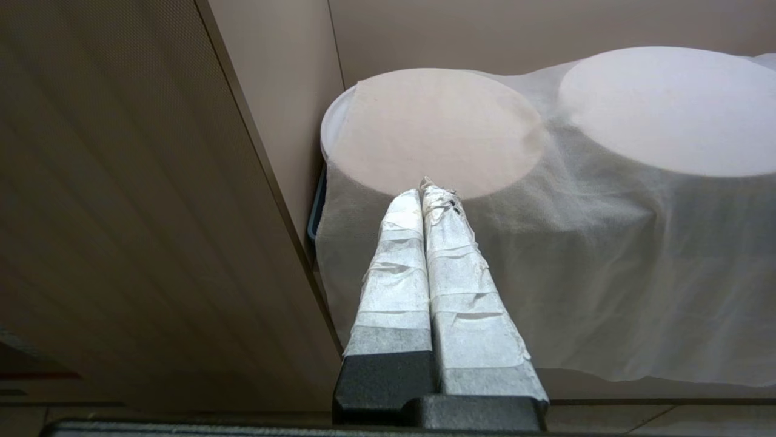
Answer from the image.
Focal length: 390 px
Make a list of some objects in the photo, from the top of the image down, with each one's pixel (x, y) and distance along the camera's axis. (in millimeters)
white round lid: [693, 111], 405 mm
white round lid: [334, 116], 445 mm
white round lid: [474, 135], 413 mm
blue plastic container: [314, 219], 383 mm

